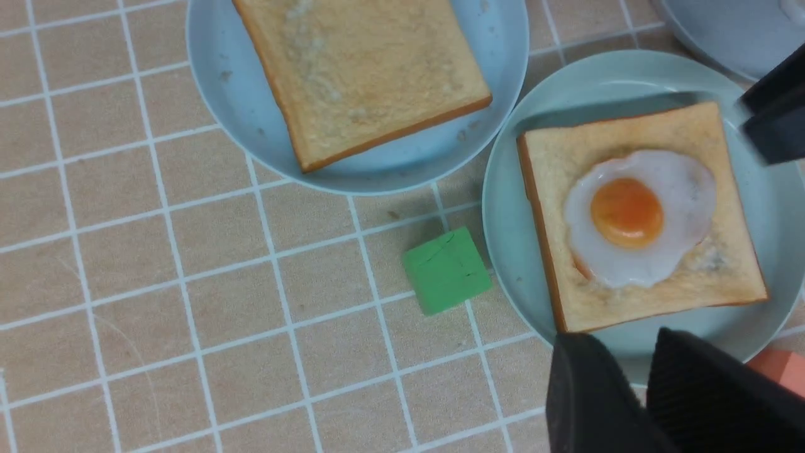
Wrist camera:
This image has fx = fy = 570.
Prompt: Between the mint-green plate at column 619, row 83 and the green cube, which is further from where the shot was taken?
Response: The mint-green plate

Prompt: I'm about to grab the green cube. How wide is it?
Response: 3.7 centimeters

Prompt: Is the fried egg's width under 4 centimeters? Return a boolean.
Response: False

